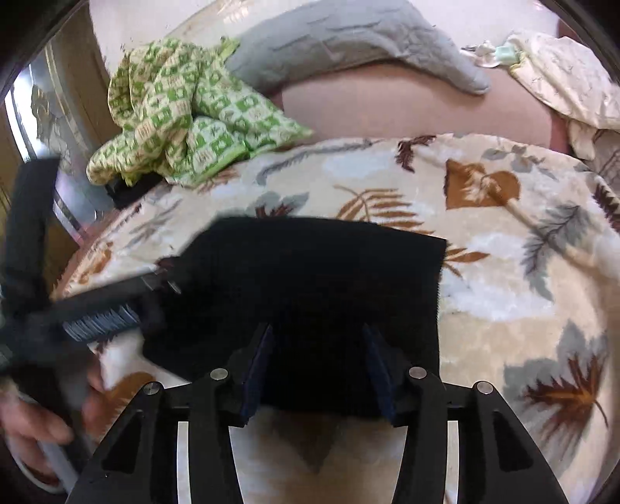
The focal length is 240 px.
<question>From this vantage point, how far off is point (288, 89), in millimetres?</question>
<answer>about 428 millimeters</answer>
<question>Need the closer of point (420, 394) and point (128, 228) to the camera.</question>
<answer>point (420, 394)</answer>
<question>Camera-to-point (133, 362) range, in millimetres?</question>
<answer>about 188 millimeters</answer>
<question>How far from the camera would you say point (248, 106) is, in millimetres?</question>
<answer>about 392 millimeters</answer>
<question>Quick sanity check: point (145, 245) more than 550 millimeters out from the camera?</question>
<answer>no</answer>
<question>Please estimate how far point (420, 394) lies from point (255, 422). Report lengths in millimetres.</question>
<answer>about 128 millimeters</answer>
